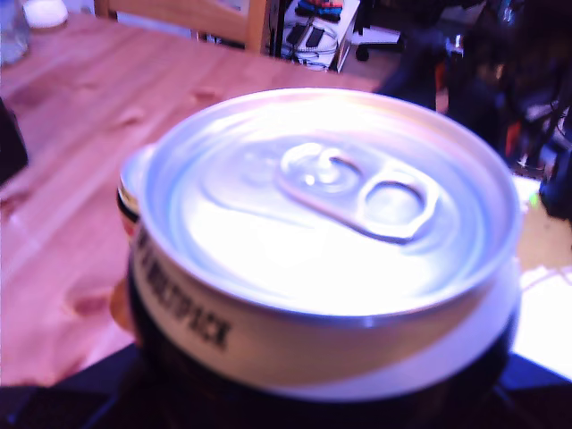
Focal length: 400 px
Operator: depth from camera for the spot at 382,62
A rough figure will do. Spell it out.
Robot: two hundred forty-four centimetres
Operator: Any idea how far the spot at 71,208 is from the spot at 90,246? A rough figure will do. Spell it out.
Robot: five centimetres
Operator: Order the spot at 71,208 and the spot at 82,32 by distance to the camera: which is closest?
Robot: the spot at 71,208
Operator: Need depth of the spot at 45,226 from the camera. A rough figure will do. Spell it out.
Robot: thirty-six centimetres
Operator: what is the distance from camera to the spot at 56,164 minus the distance to the spot at 547,310
A rough figure will do. Spell it out.
Robot: six centimetres
Operator: Give me the range from the camera to the spot at 90,246. A rough figure will do. Spell it out.
Robot: thirty-five centimetres
